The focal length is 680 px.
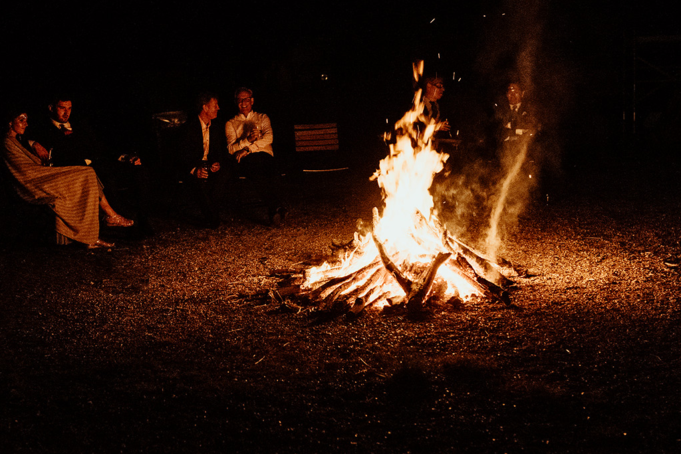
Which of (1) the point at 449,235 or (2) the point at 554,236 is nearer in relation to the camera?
(1) the point at 449,235

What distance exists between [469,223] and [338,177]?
13.0 ft

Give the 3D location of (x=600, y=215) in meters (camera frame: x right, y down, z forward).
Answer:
(2.87, -0.14, 7.70)

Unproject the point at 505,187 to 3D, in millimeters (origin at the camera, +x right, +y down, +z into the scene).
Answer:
(2178, -532, 9133)

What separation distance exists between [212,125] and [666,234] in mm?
4880

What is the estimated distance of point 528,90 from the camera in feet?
51.9

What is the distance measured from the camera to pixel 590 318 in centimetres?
455

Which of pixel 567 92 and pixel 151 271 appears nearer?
pixel 151 271

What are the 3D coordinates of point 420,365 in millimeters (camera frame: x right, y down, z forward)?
(446, 774, 3858)

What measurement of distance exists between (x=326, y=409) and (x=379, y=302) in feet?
5.30

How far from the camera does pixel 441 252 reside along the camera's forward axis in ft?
16.8

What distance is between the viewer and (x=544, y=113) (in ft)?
50.0

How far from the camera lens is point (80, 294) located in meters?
5.36

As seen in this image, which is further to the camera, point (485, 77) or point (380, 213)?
point (485, 77)

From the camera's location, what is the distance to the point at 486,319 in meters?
4.58

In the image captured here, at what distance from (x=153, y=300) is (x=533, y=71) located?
42.9ft

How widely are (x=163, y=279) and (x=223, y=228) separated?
190 centimetres

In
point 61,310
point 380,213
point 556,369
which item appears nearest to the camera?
point 556,369

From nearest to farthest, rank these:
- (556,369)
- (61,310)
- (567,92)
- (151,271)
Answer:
(556,369) → (61,310) → (151,271) → (567,92)

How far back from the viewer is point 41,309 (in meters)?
5.01

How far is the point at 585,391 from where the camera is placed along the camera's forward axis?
3.51 m

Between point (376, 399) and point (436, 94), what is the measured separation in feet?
18.6

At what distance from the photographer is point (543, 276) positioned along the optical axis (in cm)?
555
